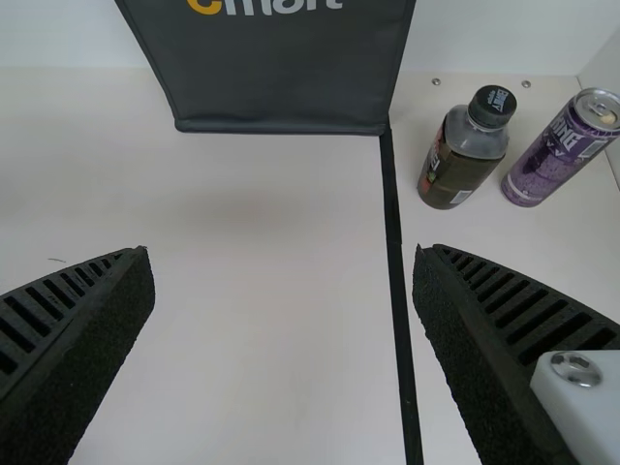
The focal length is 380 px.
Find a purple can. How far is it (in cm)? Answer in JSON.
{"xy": [564, 148], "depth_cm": 39.5}
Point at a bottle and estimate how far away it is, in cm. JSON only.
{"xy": [465, 150], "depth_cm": 38.6}
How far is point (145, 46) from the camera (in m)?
0.423
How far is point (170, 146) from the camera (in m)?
0.531
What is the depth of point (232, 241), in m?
0.471
